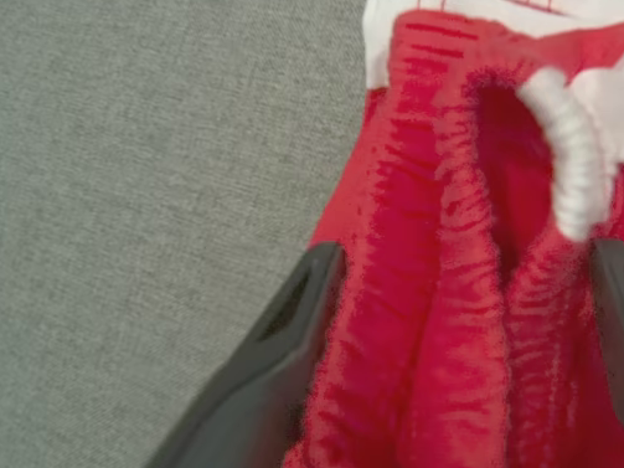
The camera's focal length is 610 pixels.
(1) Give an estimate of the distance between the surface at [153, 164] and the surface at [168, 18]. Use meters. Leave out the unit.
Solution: 0.044
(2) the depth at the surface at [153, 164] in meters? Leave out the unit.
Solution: 0.179
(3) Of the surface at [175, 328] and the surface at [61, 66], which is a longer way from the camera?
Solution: surface at [61, 66]
